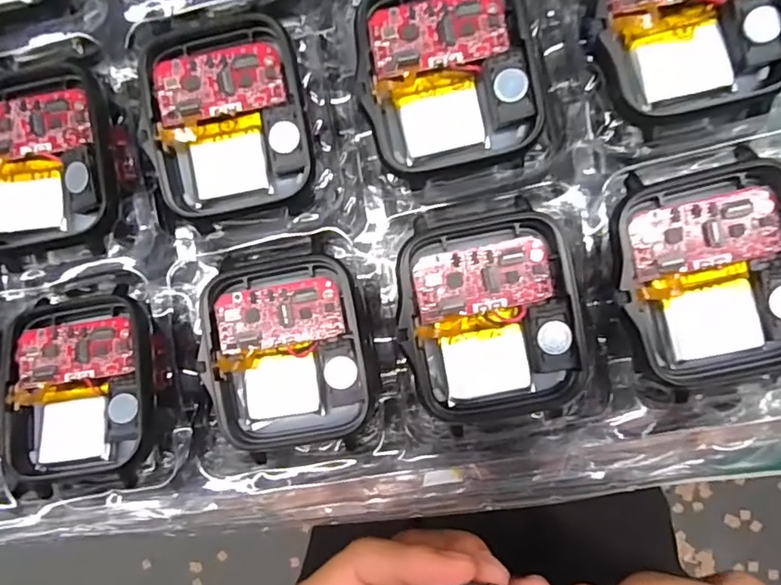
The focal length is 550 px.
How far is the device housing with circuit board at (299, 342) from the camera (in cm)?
13.0
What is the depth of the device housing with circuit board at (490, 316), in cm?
12.3
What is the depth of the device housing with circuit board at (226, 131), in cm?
13.0
